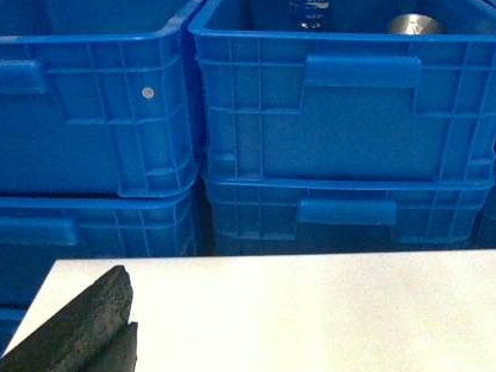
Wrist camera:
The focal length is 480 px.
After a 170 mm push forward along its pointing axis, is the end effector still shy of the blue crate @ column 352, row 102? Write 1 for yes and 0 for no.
1
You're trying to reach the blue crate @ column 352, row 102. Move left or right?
right
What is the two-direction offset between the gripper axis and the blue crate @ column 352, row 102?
53 mm to the right / 109 mm down
